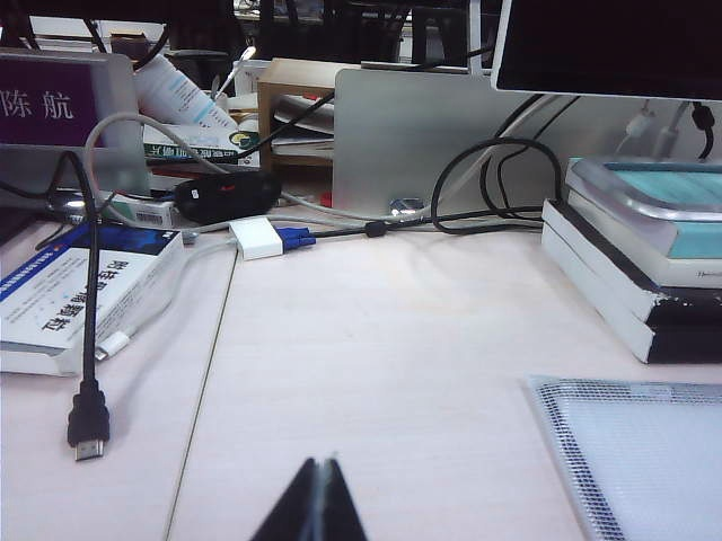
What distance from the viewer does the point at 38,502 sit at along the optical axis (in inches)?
9.98

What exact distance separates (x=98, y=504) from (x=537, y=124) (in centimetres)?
49.6

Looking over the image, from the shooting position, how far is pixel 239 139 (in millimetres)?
604

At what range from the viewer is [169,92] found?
0.599 meters

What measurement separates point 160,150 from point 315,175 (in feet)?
0.588

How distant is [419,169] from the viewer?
22.47 inches

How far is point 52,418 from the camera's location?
301 millimetres

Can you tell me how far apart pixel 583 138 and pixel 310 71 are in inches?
13.28

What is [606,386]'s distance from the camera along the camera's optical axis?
35.9 centimetres

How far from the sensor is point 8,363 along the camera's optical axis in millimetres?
319

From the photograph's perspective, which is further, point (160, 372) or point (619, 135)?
point (619, 135)

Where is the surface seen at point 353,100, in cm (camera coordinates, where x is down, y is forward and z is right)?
(-17.7, 52.9, -1.7)

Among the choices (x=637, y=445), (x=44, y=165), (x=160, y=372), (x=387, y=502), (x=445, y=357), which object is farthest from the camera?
(x=44, y=165)

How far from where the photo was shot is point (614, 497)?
0.911 feet

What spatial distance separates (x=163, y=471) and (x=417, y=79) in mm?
420

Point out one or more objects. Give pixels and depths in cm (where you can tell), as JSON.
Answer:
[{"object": "loose plug", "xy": [86, 428], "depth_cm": 28.2}, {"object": "box", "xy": [79, 293]}, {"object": "file bag", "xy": [649, 452], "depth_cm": 30.8}]

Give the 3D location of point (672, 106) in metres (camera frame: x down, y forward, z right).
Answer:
(-0.166, 0.516, 0.303)

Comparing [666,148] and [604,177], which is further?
[666,148]
